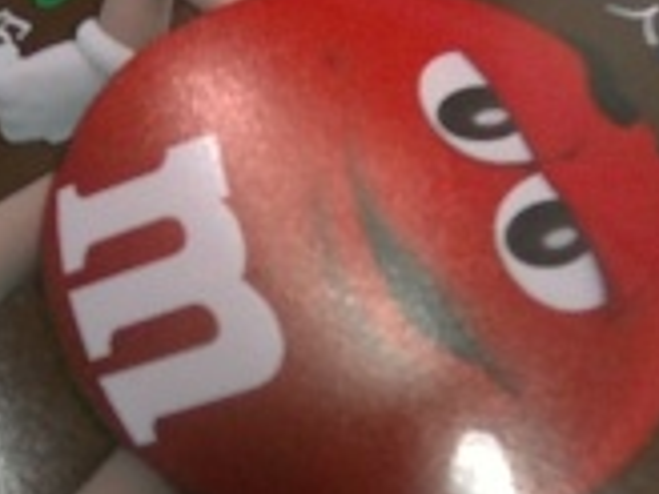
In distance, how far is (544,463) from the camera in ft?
0.213

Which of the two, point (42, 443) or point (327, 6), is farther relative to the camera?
point (327, 6)

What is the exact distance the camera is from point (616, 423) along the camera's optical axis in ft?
0.220

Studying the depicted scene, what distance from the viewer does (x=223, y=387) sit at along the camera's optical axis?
0.062 metres

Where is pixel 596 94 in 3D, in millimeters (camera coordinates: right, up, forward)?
(22, 13, 79)

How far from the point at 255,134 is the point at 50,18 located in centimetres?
2.1

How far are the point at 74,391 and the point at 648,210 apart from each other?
4.7 centimetres

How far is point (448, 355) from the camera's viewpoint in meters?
0.066

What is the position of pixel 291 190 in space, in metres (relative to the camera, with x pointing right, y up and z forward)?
(-0.003, 0.004, 0.069)

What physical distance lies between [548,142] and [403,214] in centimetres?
1.5

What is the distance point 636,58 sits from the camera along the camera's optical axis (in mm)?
82

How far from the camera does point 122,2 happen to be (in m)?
0.076

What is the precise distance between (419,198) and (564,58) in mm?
20

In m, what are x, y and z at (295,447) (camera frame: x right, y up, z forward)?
(-0.003, -0.014, 0.061)

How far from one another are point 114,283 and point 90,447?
1.2 cm

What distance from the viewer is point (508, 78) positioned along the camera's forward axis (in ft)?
0.257

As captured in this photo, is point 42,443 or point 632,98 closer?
point 42,443

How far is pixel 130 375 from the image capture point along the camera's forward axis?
0.061 meters

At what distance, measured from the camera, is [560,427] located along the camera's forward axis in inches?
2.60
